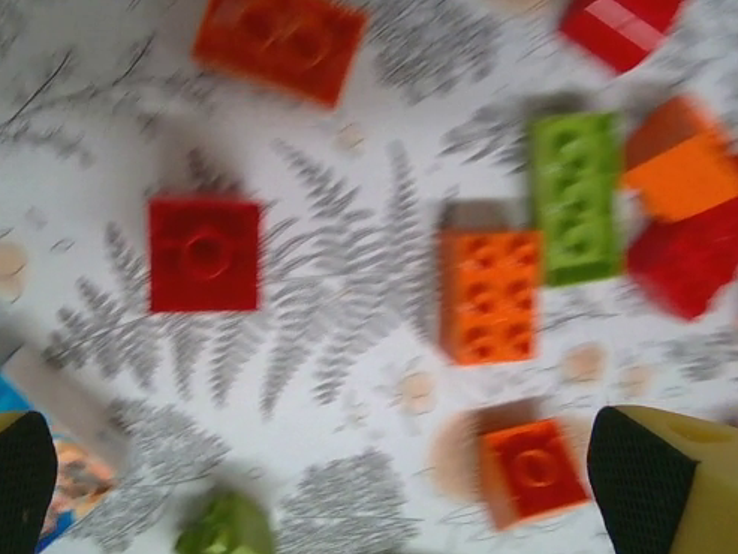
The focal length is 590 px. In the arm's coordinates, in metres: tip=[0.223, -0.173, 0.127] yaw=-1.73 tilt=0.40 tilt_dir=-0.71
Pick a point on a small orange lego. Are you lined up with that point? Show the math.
Small orange lego: pixel (529, 469)
Where the gripper would land: (260, 312)
Error right in the picture ≈ 0.102 m
Error up in the picture ≈ -0.075 m
Picture right, in the arm's axes = (cos(yaw), sin(yaw)) = (cos(-1.73), sin(-1.73)) = (-0.159, -0.987)
Picture up, in the arm's axes = (-sin(yaw), cos(yaw)) = (0.987, -0.159)
Move = error right * picture right + error up * picture up = 0.102 * (-0.159, -0.987) + (-0.075) * (0.987, -0.159) = (-0.090, -0.089) m
New position = tip + move = (0.223, -0.173) + (-0.090, -0.089) = (0.133, -0.262) m
Length of the move = sqrt((-0.090)^2 + (-0.089)^2) = 0.127 m
Lined up (within 0.02 m)? 0.127 >= 0.02, so no
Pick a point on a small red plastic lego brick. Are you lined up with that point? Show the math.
Small red plastic lego brick: pixel (205, 240)
Where the gripper would land: (260, 312)
Error right in the picture ≈ -0.015 m
Error up in the picture ≈ 0.021 m
Picture right, in the arm's axes = (cos(yaw), sin(yaw)) = (cos(-1.73), sin(-1.73)) = (-0.159, -0.987)
Picture up, in the arm's axes = (-sin(yaw), cos(yaw)) = (0.987, -0.159)
Move = error right * picture right + error up * picture up = -0.015 * (-0.159, -0.987) + 0.021 * (0.987, -0.159) = (0.023, 0.011) m
New position = tip + move = (0.223, -0.173) + (0.023, 0.011) = (0.246, -0.162) m
Length of the move = sqrt(0.023^2 + 0.011^2) = 0.025 m
Lined up (within 0.02 m)? 0.025 >= 0.02, so no
